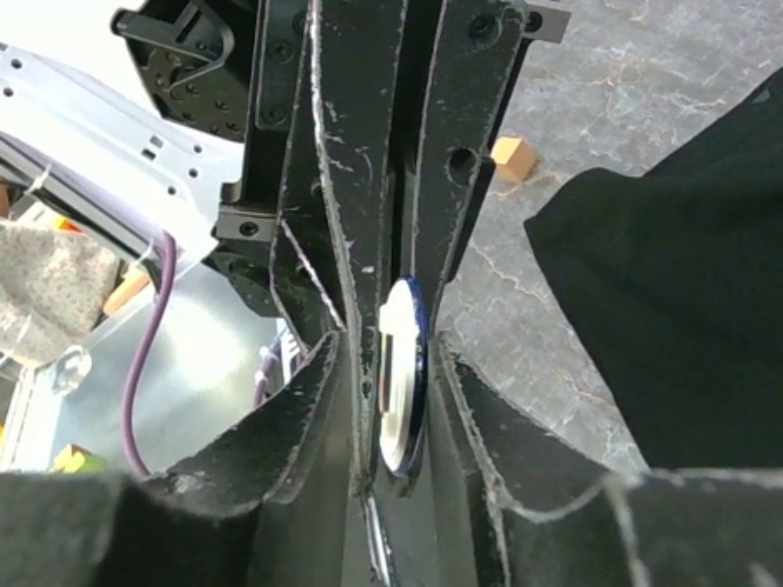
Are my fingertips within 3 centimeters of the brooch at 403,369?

yep

